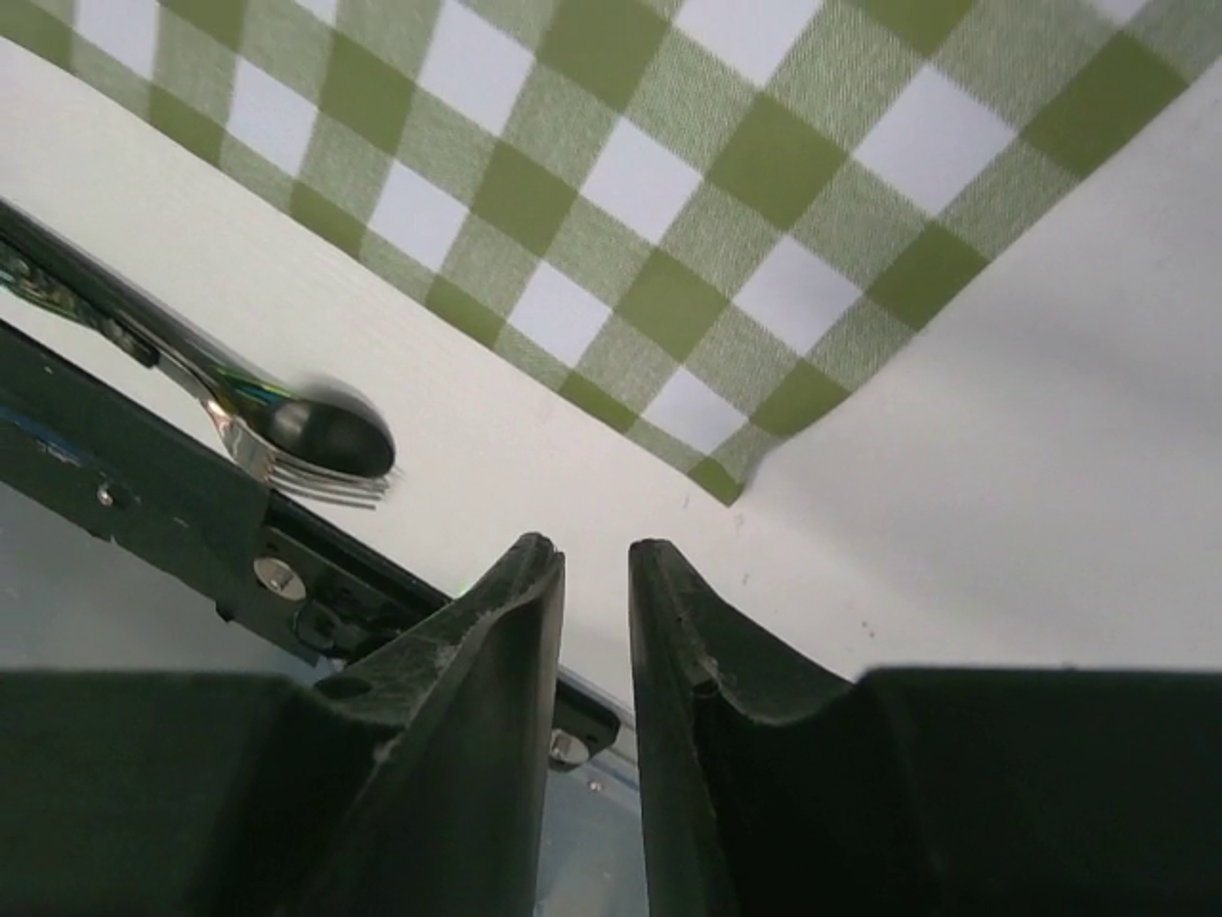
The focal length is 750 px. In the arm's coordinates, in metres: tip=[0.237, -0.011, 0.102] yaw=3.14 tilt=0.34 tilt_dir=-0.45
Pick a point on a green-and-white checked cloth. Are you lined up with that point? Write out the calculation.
Green-and-white checked cloth: pixel (694, 209)
Going straight down, the gripper lands at: (692, 324)
Offset right in the picture ≈ -0.002 m
Offset up in the picture ≈ 0.034 m
Picture right, in the arm's axes = (cos(yaw), sin(yaw)) = (cos(3.14), sin(3.14)) = (-1.000, 0.002)
Picture up, in the arm's axes = (-sin(yaw), cos(yaw)) = (-0.002, -1.000)
Move = offset right × picture right + offset up × picture up = -0.002 × (-1.000, 0.002) + 0.034 × (-0.002, -1.000) = (0.002, -0.034) m
New position = tip + move = (0.237, -0.011) + (0.002, -0.034) = (0.239, -0.045) m
Distance to move = √(0.002² + (-0.034)²) = 0.034 m
Lined up (within 0.02 m)? 0.034 ≥ 0.02, so no
